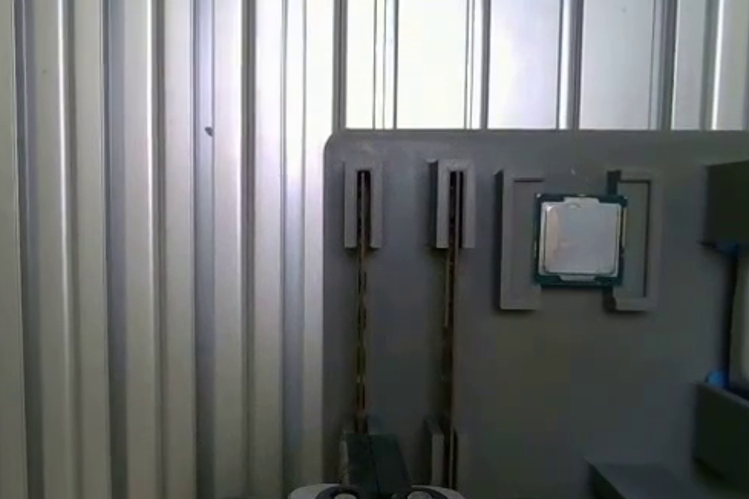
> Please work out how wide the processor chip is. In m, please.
0.035 m
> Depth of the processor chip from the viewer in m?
0.243 m
